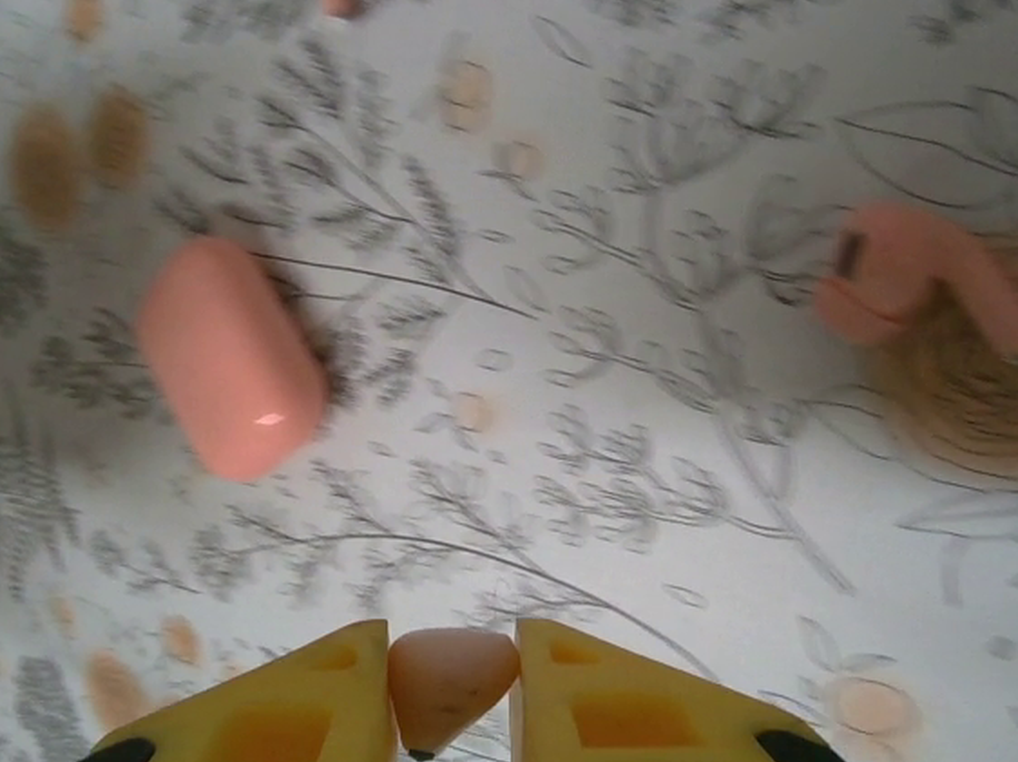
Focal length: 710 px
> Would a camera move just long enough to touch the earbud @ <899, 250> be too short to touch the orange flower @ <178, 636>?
Yes
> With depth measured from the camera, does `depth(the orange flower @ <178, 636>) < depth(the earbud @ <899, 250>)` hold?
No
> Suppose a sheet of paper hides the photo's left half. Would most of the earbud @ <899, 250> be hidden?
No
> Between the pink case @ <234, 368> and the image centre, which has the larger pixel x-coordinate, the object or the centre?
The centre
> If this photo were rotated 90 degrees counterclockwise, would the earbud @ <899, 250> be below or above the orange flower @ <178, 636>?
Above
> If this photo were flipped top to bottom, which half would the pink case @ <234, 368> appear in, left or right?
Left
